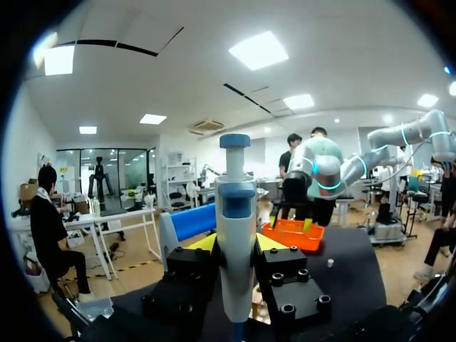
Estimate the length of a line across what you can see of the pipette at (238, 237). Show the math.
True size ~ 2.5 cm
Edges: (216, 237), (255, 237)
Size in pixels = 255 - 216 = 39 px
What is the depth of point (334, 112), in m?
2.953
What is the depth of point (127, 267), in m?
1.337
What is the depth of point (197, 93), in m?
2.437
